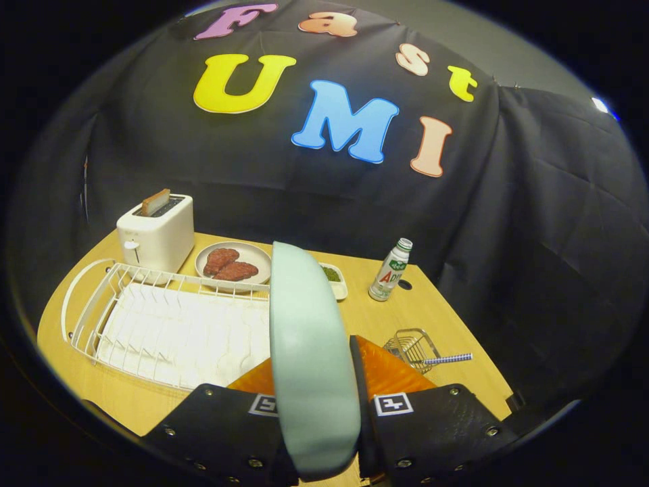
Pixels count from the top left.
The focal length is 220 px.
### What's the depth to the surface at column 487, row 272? (Unit: inches)
Approximately 30.6 inches

### What's the depth to the surface at column 203, row 112? (Unit: inches)
Approximately 20.1 inches

### What's the depth to the surface at column 315, row 107? (Unit: inches)
Approximately 23.5 inches

### What's the depth to the surface at column 186, row 210? (Unit: inches)
Approximately 19.2 inches

### What's the depth to the surface at column 257, row 348? (Unit: inches)
Approximately 13.6 inches

### What's the depth to the surface at column 211, row 226? (Unit: inches)
Approximately 28.7 inches

### Find the distance between the surface at column 245, row 217 and the camera. (Unit: inches)
Approximately 29.3 inches

